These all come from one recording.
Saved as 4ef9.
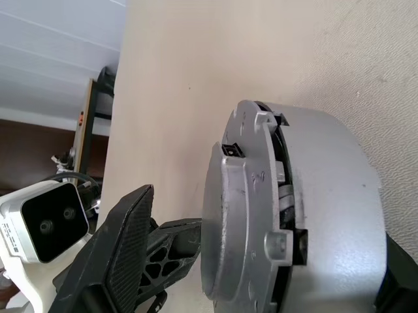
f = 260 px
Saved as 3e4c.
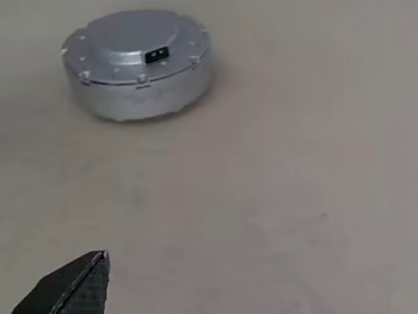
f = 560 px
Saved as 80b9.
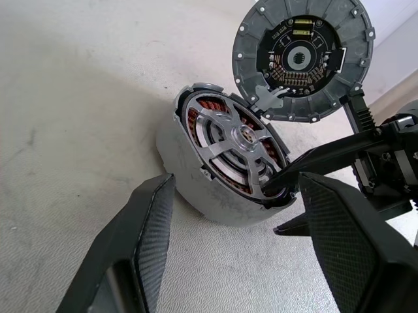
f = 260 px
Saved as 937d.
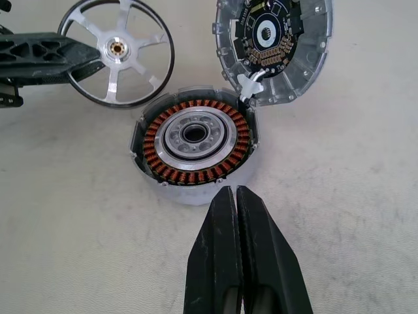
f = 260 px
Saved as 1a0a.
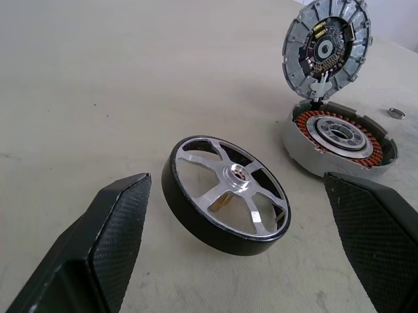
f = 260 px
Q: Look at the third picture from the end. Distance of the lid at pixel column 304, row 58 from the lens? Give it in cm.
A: 17.1 centimetres
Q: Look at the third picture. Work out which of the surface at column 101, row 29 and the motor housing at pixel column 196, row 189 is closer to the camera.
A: the motor housing at pixel column 196, row 189
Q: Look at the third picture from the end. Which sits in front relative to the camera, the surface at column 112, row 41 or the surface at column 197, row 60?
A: the surface at column 112, row 41
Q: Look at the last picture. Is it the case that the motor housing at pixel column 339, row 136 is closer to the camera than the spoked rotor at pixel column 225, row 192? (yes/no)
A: no
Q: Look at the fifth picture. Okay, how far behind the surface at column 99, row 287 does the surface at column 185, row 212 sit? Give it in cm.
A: 7.1 centimetres
